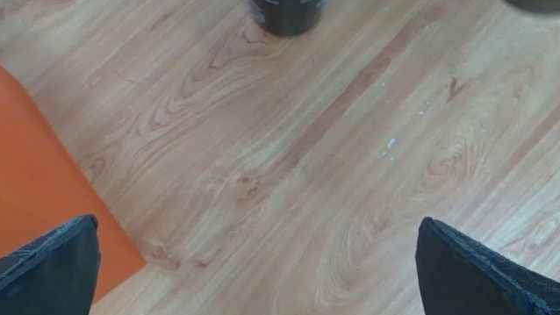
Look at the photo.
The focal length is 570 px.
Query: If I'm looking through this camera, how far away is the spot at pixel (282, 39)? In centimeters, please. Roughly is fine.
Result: around 52 centimeters
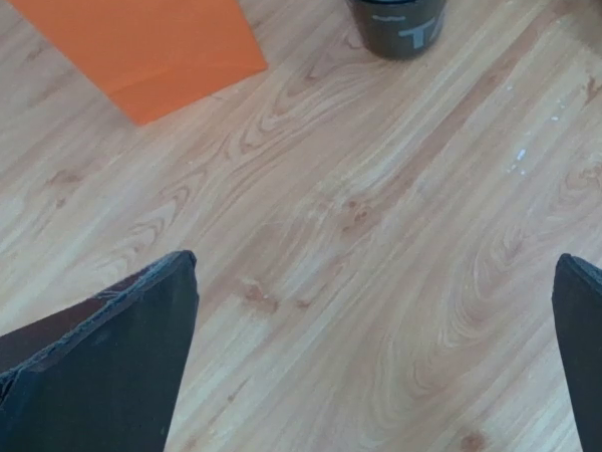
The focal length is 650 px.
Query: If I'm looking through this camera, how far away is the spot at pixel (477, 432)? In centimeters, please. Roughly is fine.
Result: around 41 centimeters
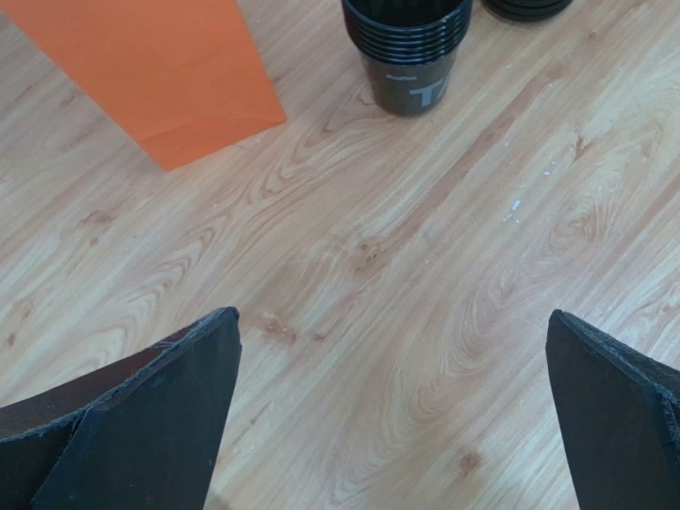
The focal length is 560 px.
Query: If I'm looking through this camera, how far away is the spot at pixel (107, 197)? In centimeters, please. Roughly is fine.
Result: around 49 centimeters
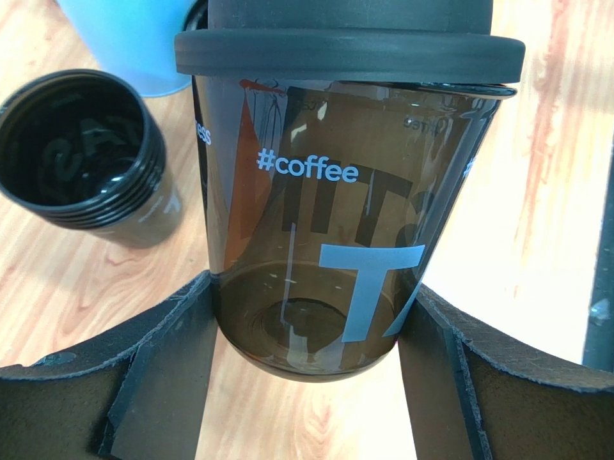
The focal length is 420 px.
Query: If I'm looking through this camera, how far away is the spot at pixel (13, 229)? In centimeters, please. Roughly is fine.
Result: around 34 centimeters
